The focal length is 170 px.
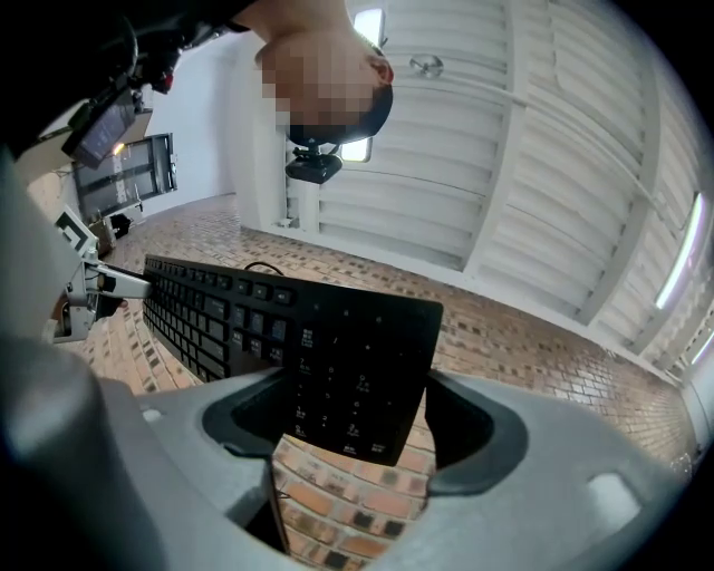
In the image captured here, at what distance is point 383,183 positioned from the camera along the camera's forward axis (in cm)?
126.4

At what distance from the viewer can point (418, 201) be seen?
4.019 feet

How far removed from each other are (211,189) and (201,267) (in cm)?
564.5

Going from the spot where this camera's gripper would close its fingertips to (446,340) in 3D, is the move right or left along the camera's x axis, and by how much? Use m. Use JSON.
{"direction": "right", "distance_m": 0.391}

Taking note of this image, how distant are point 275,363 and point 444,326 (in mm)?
770

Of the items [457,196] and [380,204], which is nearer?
[457,196]

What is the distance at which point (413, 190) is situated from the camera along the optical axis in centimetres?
119.6

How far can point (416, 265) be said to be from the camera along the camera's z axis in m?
1.158

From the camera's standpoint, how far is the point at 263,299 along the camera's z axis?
0.099 meters

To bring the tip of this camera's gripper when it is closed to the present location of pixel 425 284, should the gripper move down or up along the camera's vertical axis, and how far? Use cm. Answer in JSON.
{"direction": "up", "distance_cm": 7.5}

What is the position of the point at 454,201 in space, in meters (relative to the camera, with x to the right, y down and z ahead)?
(0.772, -0.678, 1.109)

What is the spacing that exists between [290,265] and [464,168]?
1.414 m

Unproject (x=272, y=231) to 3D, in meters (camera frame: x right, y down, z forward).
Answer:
(-0.792, -0.552, 1.481)

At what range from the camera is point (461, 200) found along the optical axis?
108.1 centimetres

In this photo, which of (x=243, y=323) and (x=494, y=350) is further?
(x=494, y=350)

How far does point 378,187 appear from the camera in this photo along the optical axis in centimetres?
129.7

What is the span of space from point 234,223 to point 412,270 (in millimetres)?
2023

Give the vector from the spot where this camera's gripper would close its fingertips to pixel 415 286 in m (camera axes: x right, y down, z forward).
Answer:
(0.361, -0.068, 0.843)

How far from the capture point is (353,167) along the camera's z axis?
1.284 m

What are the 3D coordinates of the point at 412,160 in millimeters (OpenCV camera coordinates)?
(440, -993, 1075)

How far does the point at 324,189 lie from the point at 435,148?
1045mm

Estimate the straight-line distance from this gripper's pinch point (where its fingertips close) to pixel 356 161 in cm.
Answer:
114.2

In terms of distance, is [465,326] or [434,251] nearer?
[465,326]

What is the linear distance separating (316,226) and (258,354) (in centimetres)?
178.1

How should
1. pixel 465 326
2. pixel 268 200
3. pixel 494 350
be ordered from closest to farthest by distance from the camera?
pixel 494 350 → pixel 465 326 → pixel 268 200

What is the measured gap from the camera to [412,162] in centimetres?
108.5

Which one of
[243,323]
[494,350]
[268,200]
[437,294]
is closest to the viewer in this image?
[243,323]
